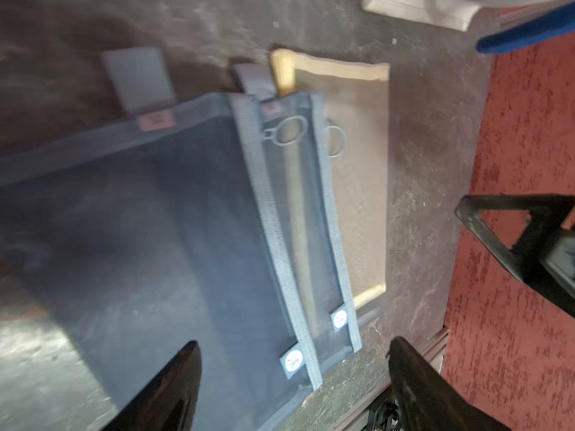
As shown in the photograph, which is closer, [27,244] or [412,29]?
[27,244]

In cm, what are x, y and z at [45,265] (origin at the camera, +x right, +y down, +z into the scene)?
(-10.3, 2.0, 10.7)

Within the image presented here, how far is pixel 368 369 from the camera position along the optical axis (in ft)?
1.12

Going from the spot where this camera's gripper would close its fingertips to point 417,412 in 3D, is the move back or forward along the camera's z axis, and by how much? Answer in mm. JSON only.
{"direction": "back", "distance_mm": 20}

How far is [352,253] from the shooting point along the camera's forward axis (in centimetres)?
23.2

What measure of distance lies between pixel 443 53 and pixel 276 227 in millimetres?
390

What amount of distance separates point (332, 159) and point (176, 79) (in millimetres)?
119

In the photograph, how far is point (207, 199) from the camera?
0.486ft

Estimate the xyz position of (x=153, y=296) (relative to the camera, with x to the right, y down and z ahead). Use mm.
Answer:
(-74, 42, 137)

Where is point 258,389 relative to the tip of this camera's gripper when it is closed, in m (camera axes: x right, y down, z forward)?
(-0.027, 0.084, 0.104)

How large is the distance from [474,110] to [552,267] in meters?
0.54

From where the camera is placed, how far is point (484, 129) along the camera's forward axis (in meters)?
0.60

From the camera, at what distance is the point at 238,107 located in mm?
125

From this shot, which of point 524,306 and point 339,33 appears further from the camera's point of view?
point 524,306

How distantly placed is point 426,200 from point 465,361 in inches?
19.08

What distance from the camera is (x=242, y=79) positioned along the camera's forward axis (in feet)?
0.47

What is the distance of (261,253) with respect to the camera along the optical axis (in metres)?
0.18

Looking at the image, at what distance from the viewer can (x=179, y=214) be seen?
0.458ft

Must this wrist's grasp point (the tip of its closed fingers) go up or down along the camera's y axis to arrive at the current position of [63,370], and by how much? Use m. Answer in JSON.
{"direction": "down", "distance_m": 0.017}

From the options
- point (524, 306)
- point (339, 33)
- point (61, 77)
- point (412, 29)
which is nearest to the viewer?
point (61, 77)

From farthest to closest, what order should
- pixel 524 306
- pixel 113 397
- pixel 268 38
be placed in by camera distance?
pixel 524 306, pixel 268 38, pixel 113 397

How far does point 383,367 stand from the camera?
37.7 centimetres

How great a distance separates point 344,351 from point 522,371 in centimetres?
59.2

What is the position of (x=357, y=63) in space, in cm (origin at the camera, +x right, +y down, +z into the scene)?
(5.7, -11.6, 19.3)

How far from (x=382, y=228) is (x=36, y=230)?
0.25 meters

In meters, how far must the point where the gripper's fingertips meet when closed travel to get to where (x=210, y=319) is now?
0.09

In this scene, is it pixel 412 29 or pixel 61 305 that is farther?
pixel 412 29
